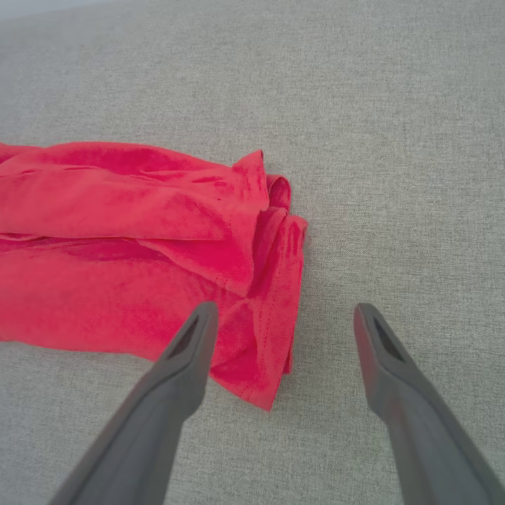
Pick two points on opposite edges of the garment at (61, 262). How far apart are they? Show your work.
Physical size ≈ 13.5 cm
Edges: (53, 347), (74, 143)
Size in the image = sqrt((74 - 53)^2 + (347 - 143)^2) = 205 px
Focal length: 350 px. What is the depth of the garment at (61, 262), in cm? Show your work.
Depth = focal length * physical size / size in the image = 350 * 13.5 / 205 = 23.0 cm
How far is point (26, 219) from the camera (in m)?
0.217
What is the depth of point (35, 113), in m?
0.293
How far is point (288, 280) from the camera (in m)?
0.173
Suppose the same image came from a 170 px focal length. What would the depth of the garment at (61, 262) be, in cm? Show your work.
Depth = focal length * physical size / size in the image = 170 * 13.5 / 205 = 11.2 cm
